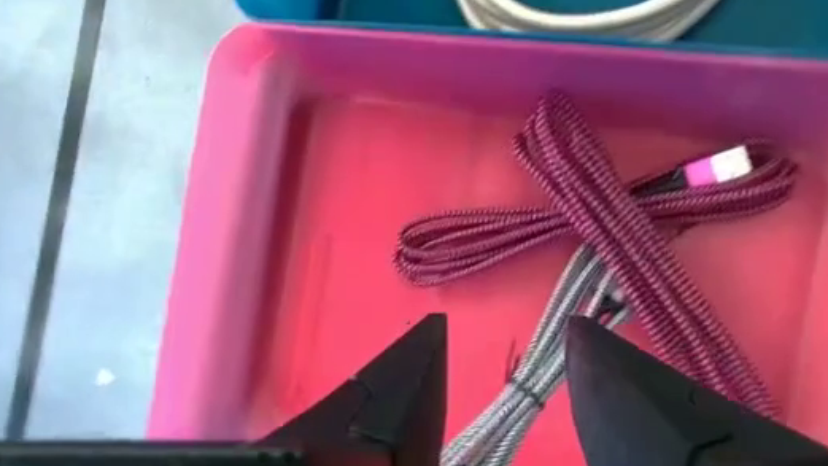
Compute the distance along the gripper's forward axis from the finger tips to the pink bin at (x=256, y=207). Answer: About 13.4 centimetres.
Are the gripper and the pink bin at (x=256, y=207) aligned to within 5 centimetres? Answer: No.
